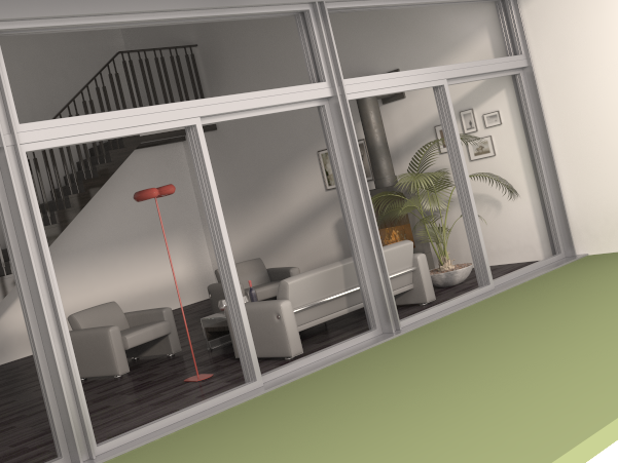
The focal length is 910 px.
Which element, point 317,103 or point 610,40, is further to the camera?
point 610,40

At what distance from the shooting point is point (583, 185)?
1033cm

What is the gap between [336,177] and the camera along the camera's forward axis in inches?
327

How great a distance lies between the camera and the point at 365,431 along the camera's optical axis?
544 cm

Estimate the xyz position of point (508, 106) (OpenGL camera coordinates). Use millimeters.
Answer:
(2313, 1462, -10775)

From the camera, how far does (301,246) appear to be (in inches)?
542

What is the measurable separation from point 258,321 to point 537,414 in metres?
3.70

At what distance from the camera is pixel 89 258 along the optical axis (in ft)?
45.5

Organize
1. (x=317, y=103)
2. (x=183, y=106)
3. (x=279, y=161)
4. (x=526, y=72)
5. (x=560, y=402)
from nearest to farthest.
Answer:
(x=560, y=402) → (x=183, y=106) → (x=317, y=103) → (x=526, y=72) → (x=279, y=161)

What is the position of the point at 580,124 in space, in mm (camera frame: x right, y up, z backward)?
(2965, 1174, -10201)

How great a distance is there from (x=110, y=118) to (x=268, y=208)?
7.59 meters

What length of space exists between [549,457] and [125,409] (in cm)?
426

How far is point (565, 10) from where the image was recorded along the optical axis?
10044mm

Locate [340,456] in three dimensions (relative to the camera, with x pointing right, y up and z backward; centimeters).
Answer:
(17, -124, -507)

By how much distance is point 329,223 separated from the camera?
1324 centimetres

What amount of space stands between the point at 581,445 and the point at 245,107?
406cm

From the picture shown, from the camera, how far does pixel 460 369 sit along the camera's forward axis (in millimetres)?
6474

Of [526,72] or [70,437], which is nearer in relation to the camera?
[70,437]

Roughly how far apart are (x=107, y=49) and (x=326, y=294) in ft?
29.0

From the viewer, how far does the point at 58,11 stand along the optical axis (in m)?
6.32

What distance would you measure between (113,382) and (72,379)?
10.1ft

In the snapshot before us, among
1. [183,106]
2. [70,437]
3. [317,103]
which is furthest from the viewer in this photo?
[317,103]

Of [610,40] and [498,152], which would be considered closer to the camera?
[610,40]
